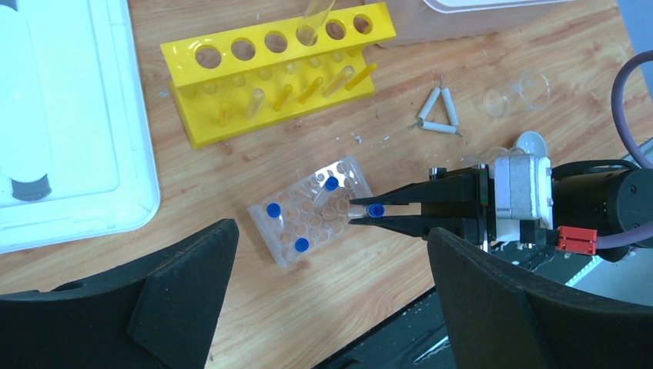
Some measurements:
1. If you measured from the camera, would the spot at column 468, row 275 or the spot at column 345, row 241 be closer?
In the comparison between the spot at column 468, row 275 and the spot at column 345, row 241, the closer to the camera is the spot at column 468, row 275.
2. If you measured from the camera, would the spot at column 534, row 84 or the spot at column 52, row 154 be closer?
In the comparison between the spot at column 534, row 84 and the spot at column 52, row 154, the closer to the camera is the spot at column 52, row 154.
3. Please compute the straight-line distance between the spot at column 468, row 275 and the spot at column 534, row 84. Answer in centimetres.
The distance of the spot at column 468, row 275 from the spot at column 534, row 84 is about 56.4 cm.
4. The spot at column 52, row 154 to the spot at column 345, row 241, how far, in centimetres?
The spot at column 52, row 154 and the spot at column 345, row 241 sit about 31.9 cm from each other.
